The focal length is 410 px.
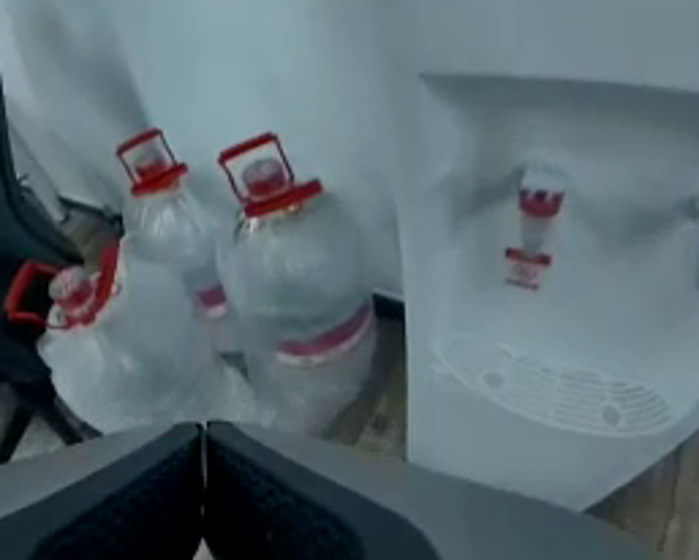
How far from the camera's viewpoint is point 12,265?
634mm

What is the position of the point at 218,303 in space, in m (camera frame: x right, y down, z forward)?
(-0.260, 0.051, 0.810)

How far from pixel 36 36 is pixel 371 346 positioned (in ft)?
3.57

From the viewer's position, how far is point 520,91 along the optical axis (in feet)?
0.67

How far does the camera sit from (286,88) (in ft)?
1.96

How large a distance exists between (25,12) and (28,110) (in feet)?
1.44

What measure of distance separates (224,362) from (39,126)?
3.446 ft

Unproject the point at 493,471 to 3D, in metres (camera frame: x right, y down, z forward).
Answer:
(0.212, 0.267, 0.589)

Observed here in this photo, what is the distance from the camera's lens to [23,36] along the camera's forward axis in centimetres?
71.5

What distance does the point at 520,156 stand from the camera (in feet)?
0.80

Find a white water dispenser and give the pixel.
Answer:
[643, 131]

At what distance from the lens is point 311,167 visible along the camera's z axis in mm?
710

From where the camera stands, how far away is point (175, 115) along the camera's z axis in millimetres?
741

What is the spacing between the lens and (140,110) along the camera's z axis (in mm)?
769

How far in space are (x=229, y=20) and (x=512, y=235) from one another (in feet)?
1.67

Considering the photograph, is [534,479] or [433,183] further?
[534,479]

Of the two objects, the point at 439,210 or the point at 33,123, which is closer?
the point at 439,210

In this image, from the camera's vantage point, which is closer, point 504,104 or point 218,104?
point 504,104
